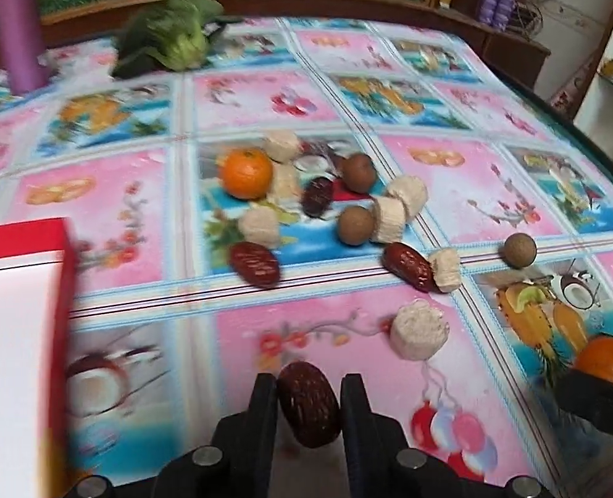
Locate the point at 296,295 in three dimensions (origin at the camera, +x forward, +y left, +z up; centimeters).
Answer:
(18.3, 0.5, -2.2)

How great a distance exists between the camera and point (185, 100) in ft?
1.052

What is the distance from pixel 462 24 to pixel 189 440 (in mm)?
1587

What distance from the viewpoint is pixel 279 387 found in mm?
114

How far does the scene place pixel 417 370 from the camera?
0.160 m

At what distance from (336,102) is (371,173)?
0.142 metres

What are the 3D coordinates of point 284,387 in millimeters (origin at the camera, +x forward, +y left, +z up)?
(113, 7, -43)

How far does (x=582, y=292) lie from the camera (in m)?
0.212

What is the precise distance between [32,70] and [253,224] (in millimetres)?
404

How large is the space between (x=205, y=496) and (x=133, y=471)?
7.5cm

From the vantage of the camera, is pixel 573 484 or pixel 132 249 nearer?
pixel 573 484

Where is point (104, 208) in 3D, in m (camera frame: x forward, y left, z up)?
(0.212, 0.125, 0.028)

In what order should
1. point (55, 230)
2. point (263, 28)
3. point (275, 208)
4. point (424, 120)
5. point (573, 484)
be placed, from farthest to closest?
1. point (263, 28)
2. point (424, 120)
3. point (275, 208)
4. point (55, 230)
5. point (573, 484)

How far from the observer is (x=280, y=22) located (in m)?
0.507

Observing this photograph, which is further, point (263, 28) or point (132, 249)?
point (263, 28)

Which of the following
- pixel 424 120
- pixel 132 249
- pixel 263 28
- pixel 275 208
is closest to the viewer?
pixel 132 249

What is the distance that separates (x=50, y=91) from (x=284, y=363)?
425 millimetres

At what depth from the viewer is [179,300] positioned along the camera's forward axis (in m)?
0.173

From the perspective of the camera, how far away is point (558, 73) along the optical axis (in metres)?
1.284

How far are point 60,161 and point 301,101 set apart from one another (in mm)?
215

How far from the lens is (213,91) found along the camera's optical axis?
339 millimetres

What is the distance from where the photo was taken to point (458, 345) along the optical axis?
0.565 feet

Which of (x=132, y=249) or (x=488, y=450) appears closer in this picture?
(x=488, y=450)
